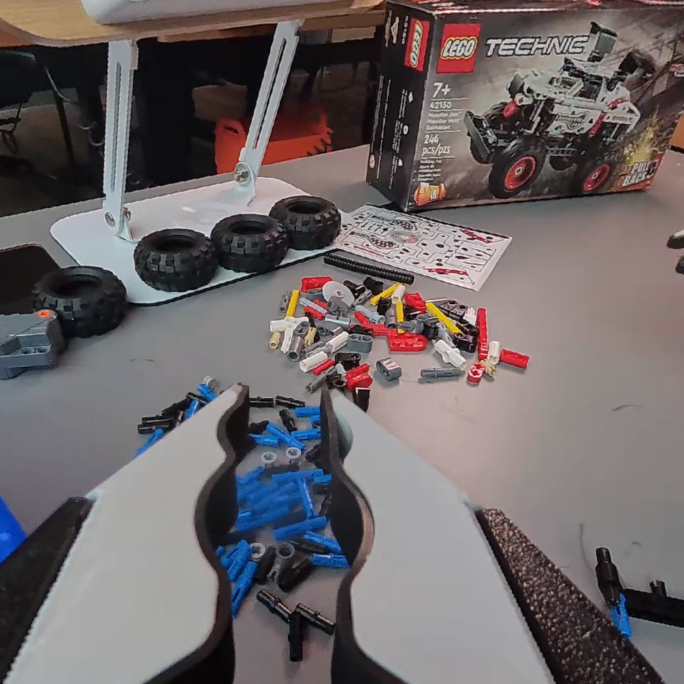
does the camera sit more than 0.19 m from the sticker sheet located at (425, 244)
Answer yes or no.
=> Yes.
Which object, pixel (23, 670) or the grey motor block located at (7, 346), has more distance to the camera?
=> I'd go with the grey motor block located at (7, 346).
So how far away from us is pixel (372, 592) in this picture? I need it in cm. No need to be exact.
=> Close to 7 cm.
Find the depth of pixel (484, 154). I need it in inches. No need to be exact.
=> About 21 in from the camera.
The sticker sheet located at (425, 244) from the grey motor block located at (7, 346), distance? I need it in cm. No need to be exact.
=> That's roughly 32 cm.
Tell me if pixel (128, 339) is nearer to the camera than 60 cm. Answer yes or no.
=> Yes.
